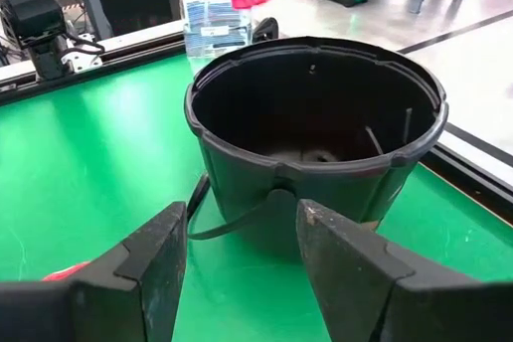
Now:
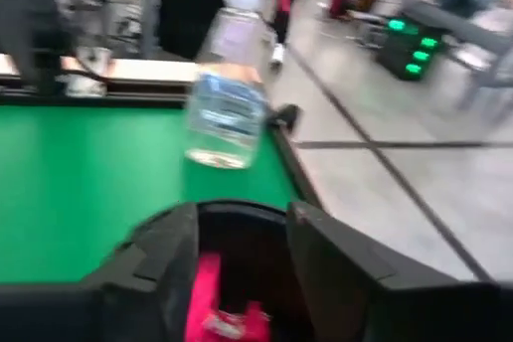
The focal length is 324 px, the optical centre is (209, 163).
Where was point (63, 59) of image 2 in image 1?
[60, 39]
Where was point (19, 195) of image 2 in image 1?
[73, 151]
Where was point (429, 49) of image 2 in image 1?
out of view
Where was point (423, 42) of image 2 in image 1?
out of view
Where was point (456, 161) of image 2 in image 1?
[426, 58]
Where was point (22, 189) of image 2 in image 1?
[73, 146]
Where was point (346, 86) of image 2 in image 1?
[303, 28]
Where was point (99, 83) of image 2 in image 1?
[96, 57]
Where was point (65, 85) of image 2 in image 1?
[69, 63]
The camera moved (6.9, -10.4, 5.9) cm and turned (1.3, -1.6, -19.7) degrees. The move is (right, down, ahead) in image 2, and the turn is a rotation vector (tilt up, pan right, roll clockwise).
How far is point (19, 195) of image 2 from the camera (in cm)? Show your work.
Same point in image 1: (73, 151)
Lens distortion: small
With the camera's turn undone = (73, 151) rotated by (-1.3, 1.6, 19.7) degrees = (94, 115)
Parallax in y = 115 - 195 = -80 px
Pixels from centre = 115 - 163 = -48 px
Depth = (focal length × move down - pixels from centre × move ahead) / parallax = (324 × (-10.4) - (-48) × 5.9) / (-80) = (-3369.6 - (-283.2)) / (-80) = -3086.4 / (-80) = 38.6 cm
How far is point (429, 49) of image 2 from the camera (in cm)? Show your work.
Same point in image 1: out of view, so can't triangulate
Estimated depth ≈ 274.9 cm
